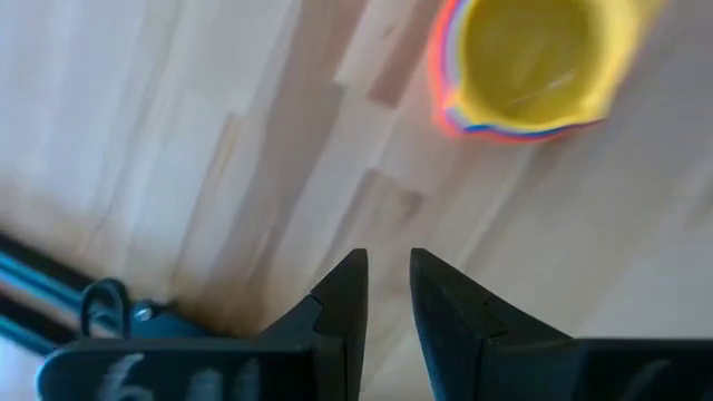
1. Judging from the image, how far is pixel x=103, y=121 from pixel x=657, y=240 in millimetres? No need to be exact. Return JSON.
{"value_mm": 382}
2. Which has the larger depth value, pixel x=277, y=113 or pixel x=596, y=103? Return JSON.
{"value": "pixel x=277, y=113"}
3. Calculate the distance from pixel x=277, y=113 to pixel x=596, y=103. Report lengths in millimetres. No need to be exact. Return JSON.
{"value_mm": 178}
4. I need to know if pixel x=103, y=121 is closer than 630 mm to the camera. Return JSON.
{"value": true}
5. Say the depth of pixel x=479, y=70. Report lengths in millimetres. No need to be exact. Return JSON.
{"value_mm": 171}
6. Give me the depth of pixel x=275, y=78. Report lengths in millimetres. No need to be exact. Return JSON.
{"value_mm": 234}
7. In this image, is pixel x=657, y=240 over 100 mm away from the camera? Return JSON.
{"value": true}
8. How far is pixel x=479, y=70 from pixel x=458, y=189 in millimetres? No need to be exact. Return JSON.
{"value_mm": 83}
